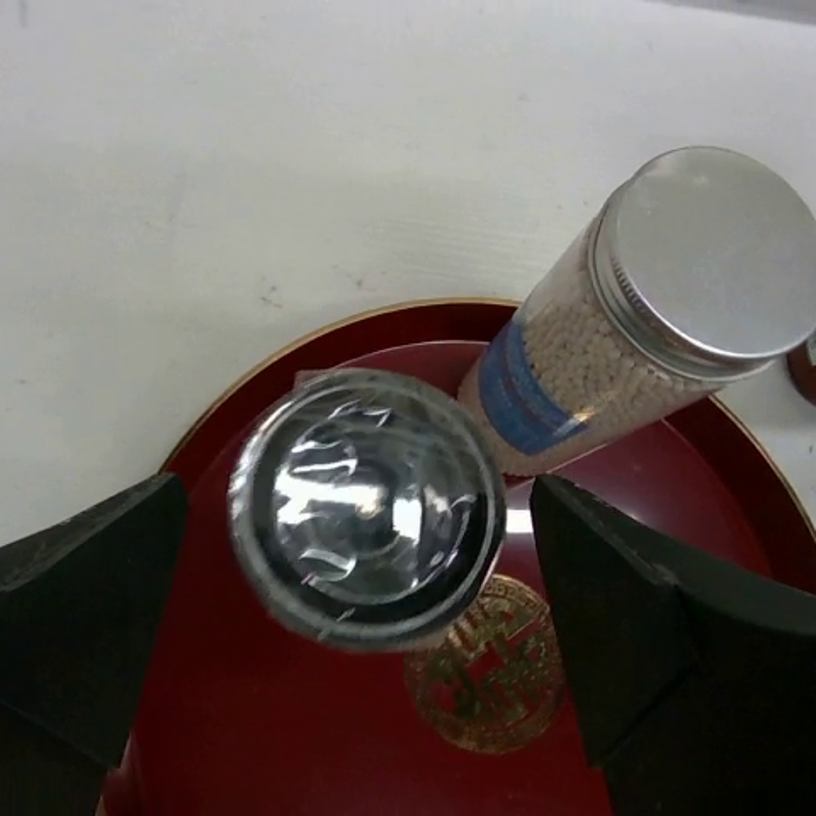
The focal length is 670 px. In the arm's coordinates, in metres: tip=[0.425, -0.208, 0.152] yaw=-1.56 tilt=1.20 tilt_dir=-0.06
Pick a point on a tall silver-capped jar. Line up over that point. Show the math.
Tall silver-capped jar: pixel (368, 502)
Going straight down, the gripper lands at: (355, 491)
Offset right in the image ≈ 0.003 m
Offset up in the image ≈ -0.003 m
Image right, in the arm's axes = (cos(yaw), sin(yaw)) = (cos(-1.56), sin(-1.56)) = (0.011, -1.000)
Image up, in the arm's axes = (-sin(yaw), cos(yaw)) = (1.000, 0.011)
Move = offset right * image right + offset up * image up = 0.003 * (0.011, -1.000) + (-0.003) * (1.000, 0.011) = (-0.003, -0.003) m
Goal = tip + move = (0.425, -0.208) + (-0.003, -0.003) = (0.422, -0.211) m
Length of the move = sqrt((-0.003)^2 + (-0.003)^2) = 0.004 m
Lined up already (within 0.02 m)? 0.004 < 0.02, so yes
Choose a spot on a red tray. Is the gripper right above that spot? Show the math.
Red tray: pixel (259, 721)
Going straight down, the gripper lands at: (355, 491)
Offset right in the image ≈ -0.017 m
Offset up in the image ≈ -0.063 m
Image right, in the arm's axes = (cos(yaw), sin(yaw)) = (cos(-1.56), sin(-1.56)) = (0.011, -1.000)
Image up, in the arm's axes = (-sin(yaw), cos(yaw)) = (1.000, 0.011)
Move = offset right * image right + offset up * image up = -0.017 * (0.011, -1.000) + (-0.063) * (1.000, 0.011) = (-0.063, 0.016) m
Goal = tip + move = (0.425, -0.208) + (-0.063, 0.016) = (0.362, -0.192) m
Length of the move = sqrt((-0.063)^2 + 0.016^2) = 0.065 m
Lined up (within 0.02 m)? 0.065 >= 0.02, so no
